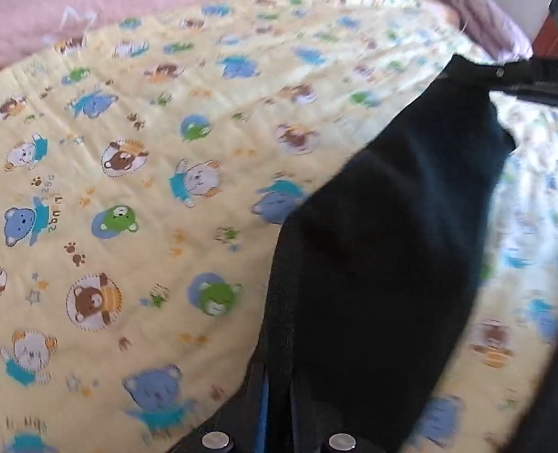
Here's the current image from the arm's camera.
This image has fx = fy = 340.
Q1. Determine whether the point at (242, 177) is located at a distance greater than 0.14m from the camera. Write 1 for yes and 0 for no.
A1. 1

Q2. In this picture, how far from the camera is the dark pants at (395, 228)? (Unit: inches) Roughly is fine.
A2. 7in

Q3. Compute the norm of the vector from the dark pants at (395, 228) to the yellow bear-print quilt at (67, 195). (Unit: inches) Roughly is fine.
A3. 8in

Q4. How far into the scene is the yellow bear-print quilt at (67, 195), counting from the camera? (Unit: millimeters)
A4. 182mm

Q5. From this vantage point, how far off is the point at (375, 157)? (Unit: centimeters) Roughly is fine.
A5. 20cm

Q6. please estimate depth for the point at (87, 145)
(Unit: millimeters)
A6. 202mm

